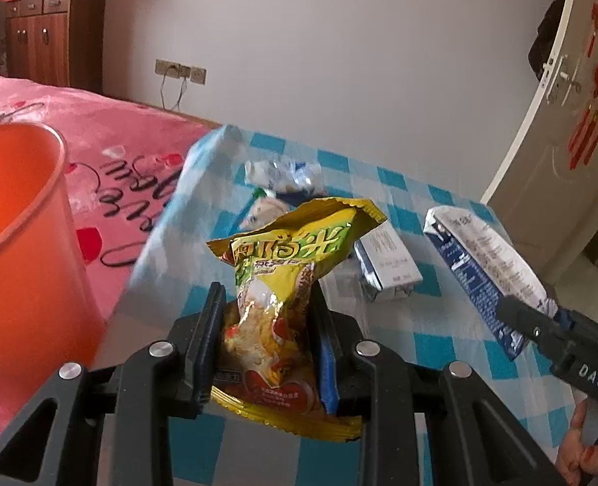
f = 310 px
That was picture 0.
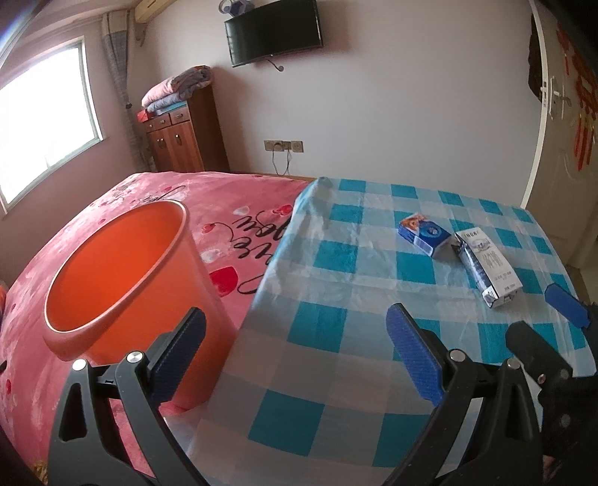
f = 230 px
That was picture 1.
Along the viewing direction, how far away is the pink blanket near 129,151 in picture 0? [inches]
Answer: Estimated at 21.7 in.
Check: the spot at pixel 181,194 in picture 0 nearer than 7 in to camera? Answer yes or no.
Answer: No.
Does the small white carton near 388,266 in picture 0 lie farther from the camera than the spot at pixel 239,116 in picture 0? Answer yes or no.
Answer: No.
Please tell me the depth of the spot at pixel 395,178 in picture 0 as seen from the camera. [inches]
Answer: 21.0 in, roughly.
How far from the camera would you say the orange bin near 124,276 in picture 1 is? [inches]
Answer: Approximately 10.4 in.
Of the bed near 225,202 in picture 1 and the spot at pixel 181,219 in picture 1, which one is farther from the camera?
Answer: The bed near 225,202 in picture 1, I'd say.
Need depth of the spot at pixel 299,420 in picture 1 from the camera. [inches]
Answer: 6.2 in, roughly.
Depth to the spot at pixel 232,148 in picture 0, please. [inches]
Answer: The spot at pixel 232,148 in picture 0 sits about 17.3 in away.
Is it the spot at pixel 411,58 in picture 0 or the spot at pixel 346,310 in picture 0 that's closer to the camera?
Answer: The spot at pixel 346,310 in picture 0 is closer to the camera.
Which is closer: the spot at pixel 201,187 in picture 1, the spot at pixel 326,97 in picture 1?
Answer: Looks like the spot at pixel 201,187 in picture 1.
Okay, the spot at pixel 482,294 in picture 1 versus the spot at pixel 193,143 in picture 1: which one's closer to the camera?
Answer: The spot at pixel 482,294 in picture 1 is nearer.
